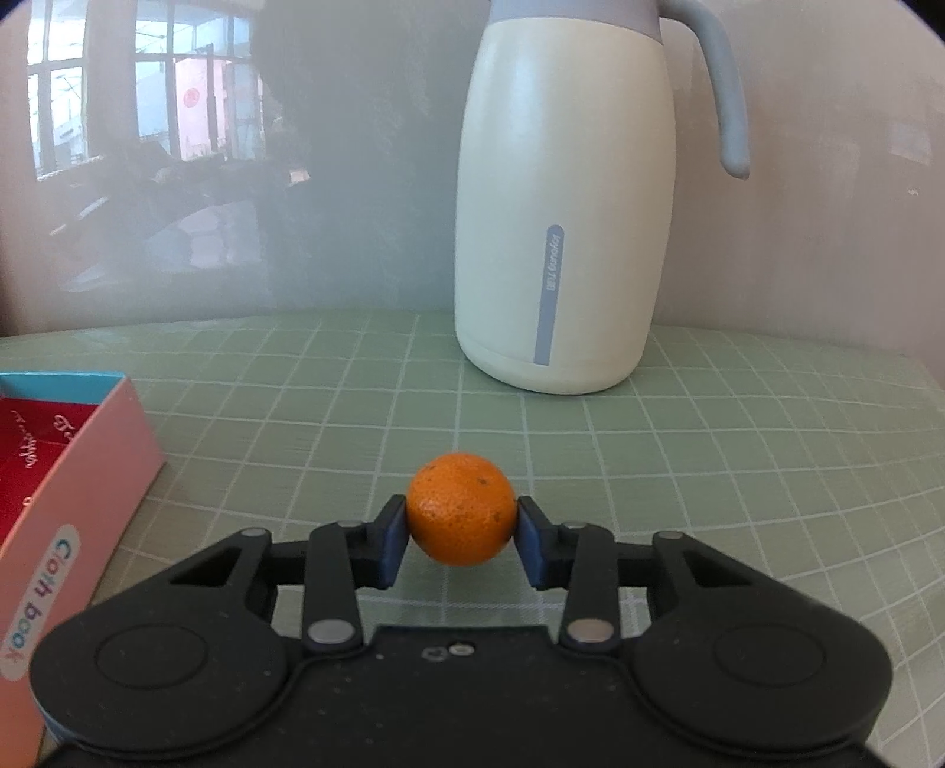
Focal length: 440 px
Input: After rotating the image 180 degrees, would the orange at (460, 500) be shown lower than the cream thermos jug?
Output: No.
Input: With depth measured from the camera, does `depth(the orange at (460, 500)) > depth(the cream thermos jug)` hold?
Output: No.
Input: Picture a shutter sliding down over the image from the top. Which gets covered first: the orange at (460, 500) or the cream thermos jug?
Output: The cream thermos jug.
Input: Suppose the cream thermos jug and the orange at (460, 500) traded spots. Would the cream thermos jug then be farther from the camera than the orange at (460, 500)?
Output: No.
